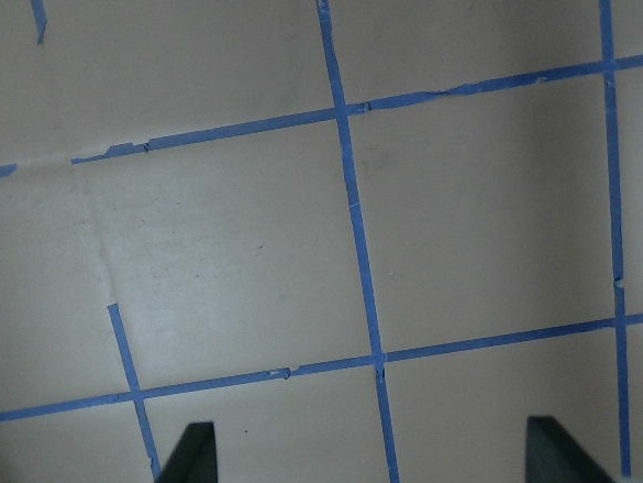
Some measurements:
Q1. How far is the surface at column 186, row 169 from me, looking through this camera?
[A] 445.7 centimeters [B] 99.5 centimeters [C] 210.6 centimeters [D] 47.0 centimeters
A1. D

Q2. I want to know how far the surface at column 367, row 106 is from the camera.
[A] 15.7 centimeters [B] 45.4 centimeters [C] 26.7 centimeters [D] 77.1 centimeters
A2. B

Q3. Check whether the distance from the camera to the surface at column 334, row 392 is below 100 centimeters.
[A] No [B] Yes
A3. B

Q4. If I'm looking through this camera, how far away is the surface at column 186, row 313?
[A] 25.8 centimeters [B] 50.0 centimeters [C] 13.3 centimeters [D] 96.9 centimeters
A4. B

